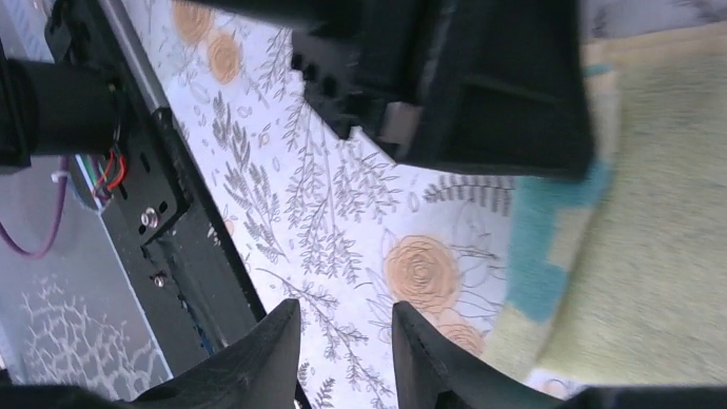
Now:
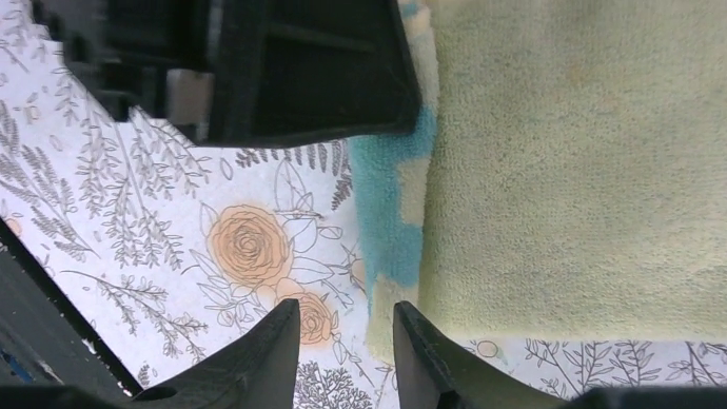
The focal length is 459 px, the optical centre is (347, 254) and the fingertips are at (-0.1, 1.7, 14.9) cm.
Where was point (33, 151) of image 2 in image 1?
[257, 168]
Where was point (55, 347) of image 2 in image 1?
[237, 330]
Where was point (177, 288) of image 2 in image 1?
[348, 299]
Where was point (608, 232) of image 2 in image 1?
out of view
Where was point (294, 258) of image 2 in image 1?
[461, 292]
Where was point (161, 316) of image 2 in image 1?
[329, 322]
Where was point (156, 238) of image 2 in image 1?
[339, 253]
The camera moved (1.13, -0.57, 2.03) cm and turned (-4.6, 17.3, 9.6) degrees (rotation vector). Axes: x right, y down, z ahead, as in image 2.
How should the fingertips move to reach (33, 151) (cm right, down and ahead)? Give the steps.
Same point in image 1: (257, 168)
Lens distortion: too large to triangulate
Depth by eye: about 22.1 cm
Right of the camera: about -15.4 cm
Down from the camera: about -5.0 cm
Offset = (right, down, depth) - fingertips = (-15.4, -5.0, 22.1) - (-0.1, 1.7, 14.9) = (-15.3, -6.7, 7.2) cm
Between the fingers? no
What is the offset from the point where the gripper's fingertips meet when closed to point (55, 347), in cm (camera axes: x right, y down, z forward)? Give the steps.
Same point in image 1: (237, 330)
Lens distortion: small, but there's too little parallax to triangulate reliably
Depth by eye: about 26.3 cm
Right of the camera: about -17.0 cm
Down from the camera: about 5.4 cm
Offset = (right, down, depth) - fingertips = (-17.0, 5.4, 26.3) - (-0.1, 1.7, 14.9) = (-16.9, 3.7, 11.4) cm
Between the fingers? no
